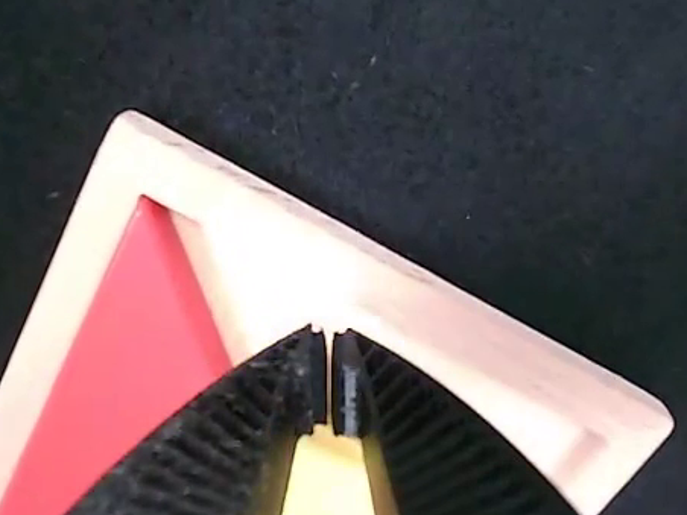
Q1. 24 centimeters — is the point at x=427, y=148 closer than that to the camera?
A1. Yes

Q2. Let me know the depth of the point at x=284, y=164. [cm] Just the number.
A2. 13.0

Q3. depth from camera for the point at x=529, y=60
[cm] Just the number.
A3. 12.2

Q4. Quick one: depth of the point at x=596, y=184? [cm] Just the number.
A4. 12.9

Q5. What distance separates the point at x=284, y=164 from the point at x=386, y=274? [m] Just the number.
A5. 0.028

